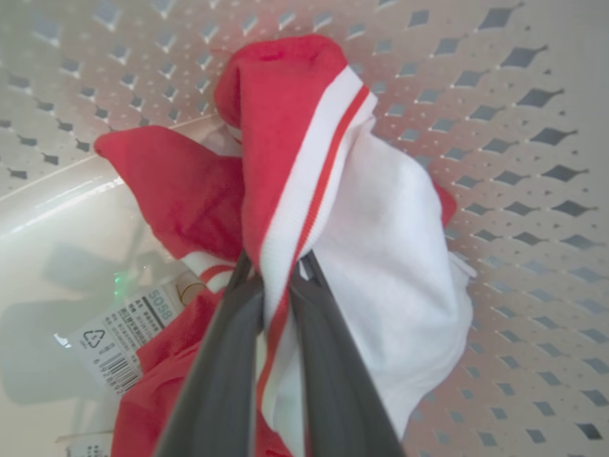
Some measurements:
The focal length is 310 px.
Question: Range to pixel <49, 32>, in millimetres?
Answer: 59mm

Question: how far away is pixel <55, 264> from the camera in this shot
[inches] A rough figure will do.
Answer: 5in

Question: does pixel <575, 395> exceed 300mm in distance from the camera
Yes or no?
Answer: no

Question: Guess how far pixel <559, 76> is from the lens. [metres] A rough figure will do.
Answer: 0.08m

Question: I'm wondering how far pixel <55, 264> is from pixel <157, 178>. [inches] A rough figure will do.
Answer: 3in

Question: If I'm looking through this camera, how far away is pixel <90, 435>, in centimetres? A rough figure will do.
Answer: 14cm

